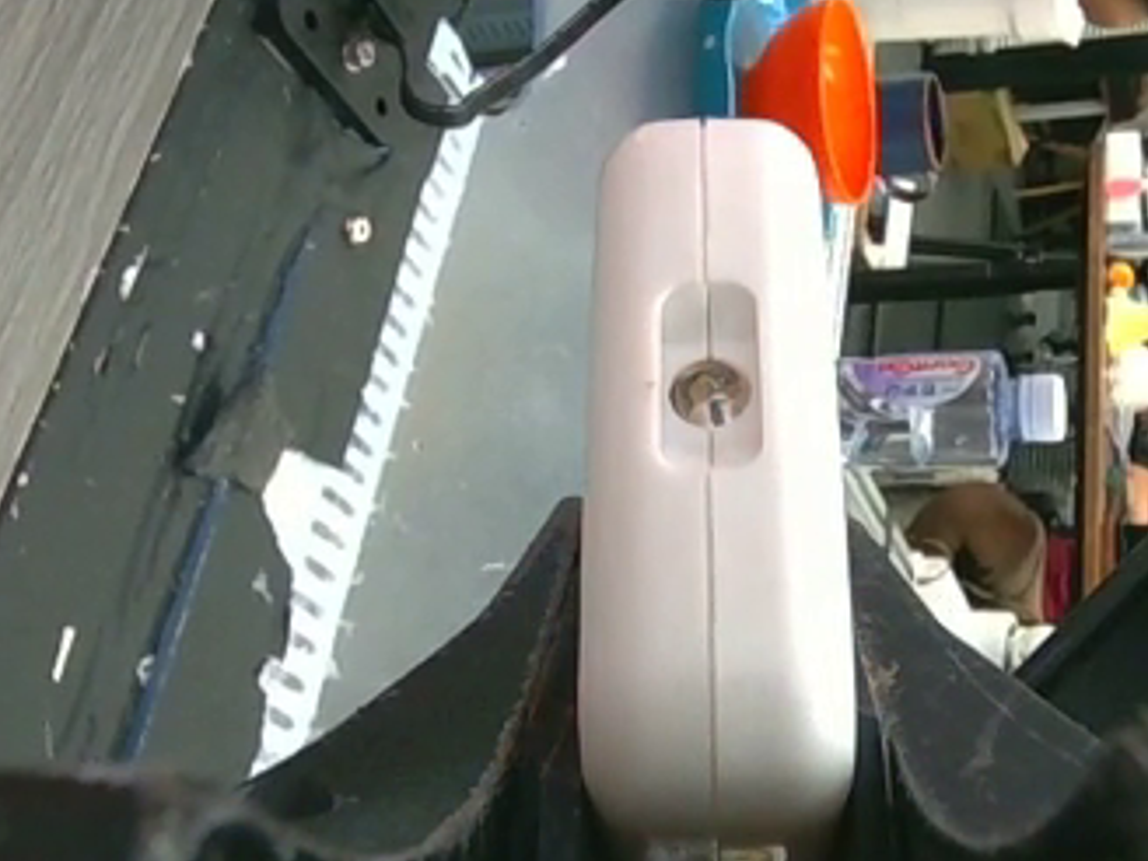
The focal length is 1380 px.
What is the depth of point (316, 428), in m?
0.412
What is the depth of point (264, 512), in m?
0.388
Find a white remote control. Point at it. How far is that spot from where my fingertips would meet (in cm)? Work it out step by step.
Where the fingertips would meet: pixel (714, 518), depth ≈ 14.9 cm
White remote control: pixel (715, 579), depth ≈ 8.1 cm
Ahead = object depth - fingertip depth = 8.1 - 14.9 = -6.8 cm
Right of the fingertips ≈ 0.2 cm
Down from the fingertips ≈ -0.5 cm
Straight-line distance = √(ahead² + right² + down²) = √((-6.8)² + 0.2² + (-0.5)²) = 6.8 cm
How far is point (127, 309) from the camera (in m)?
0.344
